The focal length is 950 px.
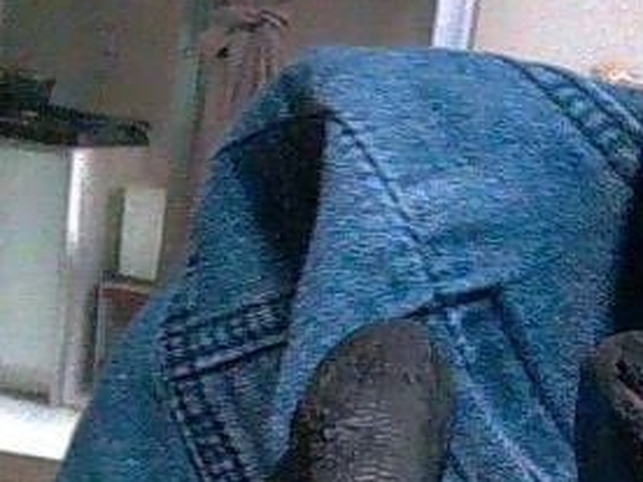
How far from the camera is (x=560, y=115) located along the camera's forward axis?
0.504ft

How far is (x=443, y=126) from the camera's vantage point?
0.15 m

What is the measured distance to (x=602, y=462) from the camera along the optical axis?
83 mm

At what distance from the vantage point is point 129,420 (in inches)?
6.02

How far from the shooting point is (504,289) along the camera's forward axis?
0.14 m

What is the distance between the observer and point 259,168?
6.17 inches

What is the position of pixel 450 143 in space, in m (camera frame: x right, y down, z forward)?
(0.020, -0.015, 0.148)

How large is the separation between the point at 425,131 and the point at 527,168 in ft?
0.06

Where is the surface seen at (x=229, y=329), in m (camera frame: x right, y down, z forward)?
(-0.014, 0.014, 0.151)

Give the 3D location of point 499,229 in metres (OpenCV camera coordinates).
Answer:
(0.027, -0.002, 0.142)

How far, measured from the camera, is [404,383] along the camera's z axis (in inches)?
3.18

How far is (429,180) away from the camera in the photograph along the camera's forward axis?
0.471ft

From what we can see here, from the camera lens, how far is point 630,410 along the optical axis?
3.00 inches

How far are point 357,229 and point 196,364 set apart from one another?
0.04 meters
